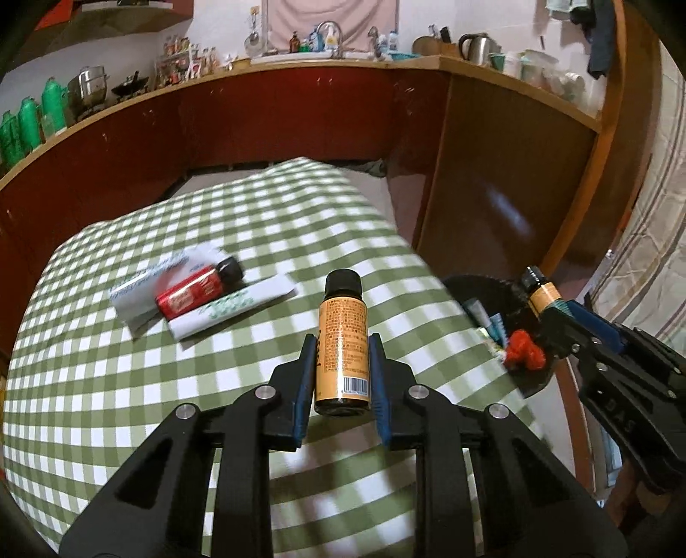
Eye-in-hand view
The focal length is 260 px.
Of the orange-label bottle at 343,343 and the papers at 232,307, the one with the larger depth is the papers.
Of the red bottle at 195,289 and pixel 438,416, the one with the larger depth is the red bottle at 195,289.
Of pixel 207,383 and pixel 435,127, the one with the larger depth is pixel 435,127.
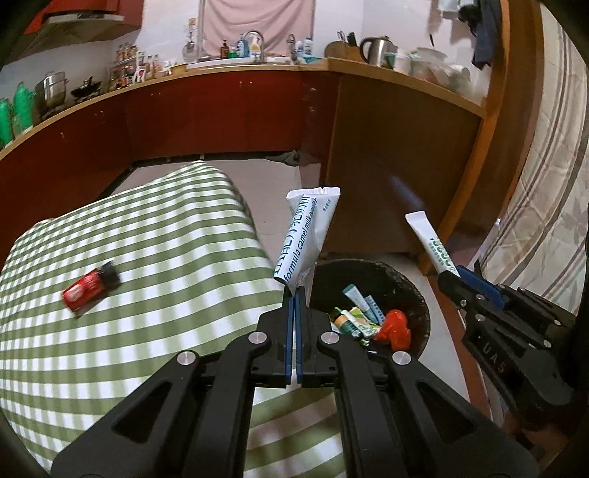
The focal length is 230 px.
Of the checked tablecloth at 166,257 and the black trash bin at 413,292, the one with the larger depth is the black trash bin.
Of pixel 320,115 and the white milk powder sachet at 307,239, the one with the larger depth is pixel 320,115.
Of pixel 268,360 and pixel 432,308, the one with the larger depth is pixel 432,308.
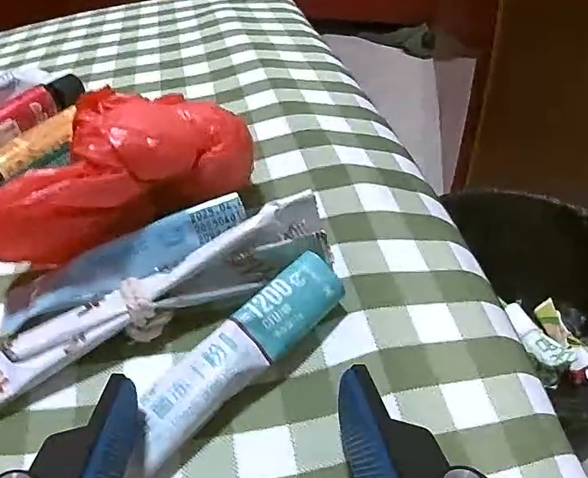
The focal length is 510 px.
Of pixel 165,76 and pixel 75,351, the one with the larger depth is pixel 165,76.
Of pixel 305,95 and pixel 495,442, the one with the larger depth is pixel 305,95.
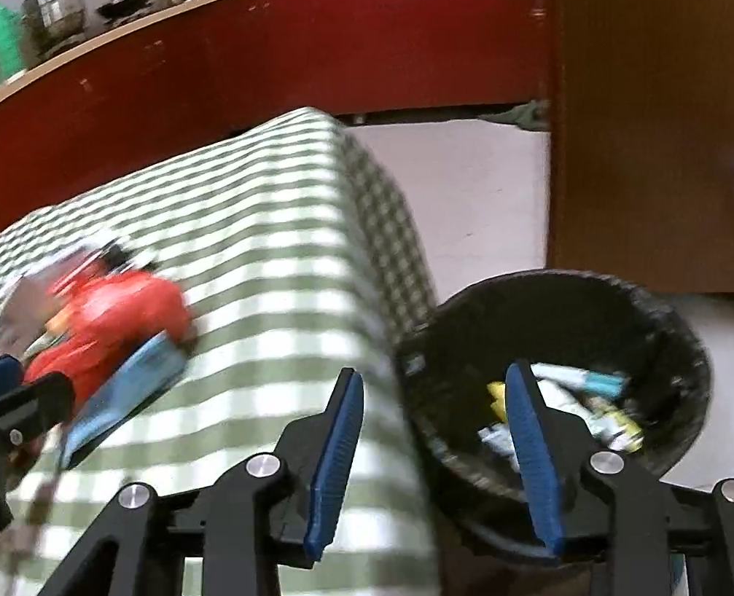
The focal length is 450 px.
Of the black bin at 681,332 and the red wrapper at 128,318, the one with the larger depth is the black bin.
Of pixel 431,28 and pixel 700,384, the one with the larger depth is pixel 431,28.
